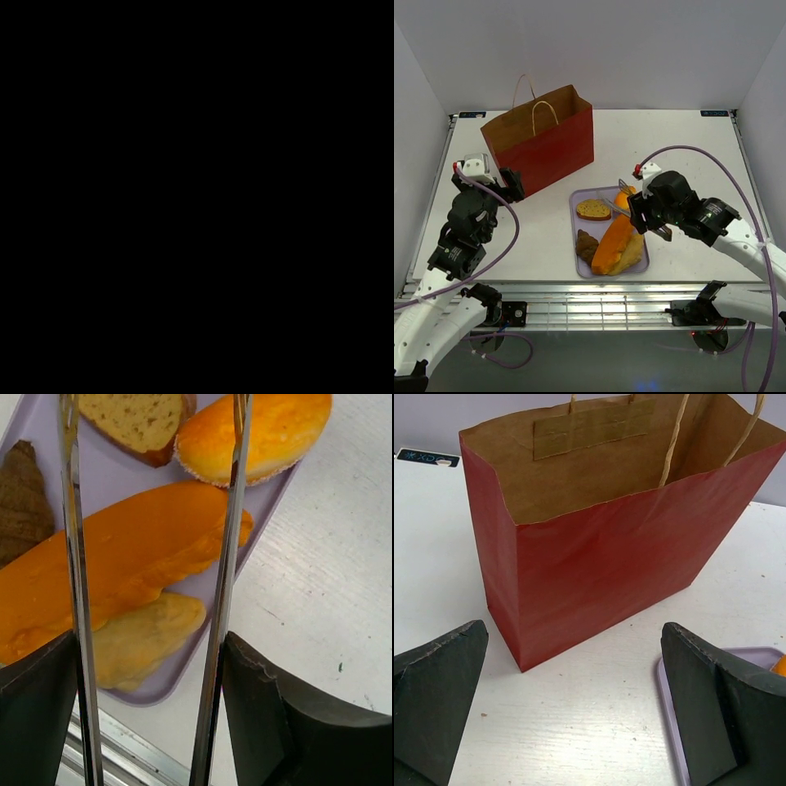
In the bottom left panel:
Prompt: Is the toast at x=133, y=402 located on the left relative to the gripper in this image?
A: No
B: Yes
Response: B

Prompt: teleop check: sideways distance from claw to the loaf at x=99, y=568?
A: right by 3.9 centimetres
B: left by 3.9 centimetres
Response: B

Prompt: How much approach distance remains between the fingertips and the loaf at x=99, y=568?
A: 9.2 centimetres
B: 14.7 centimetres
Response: A

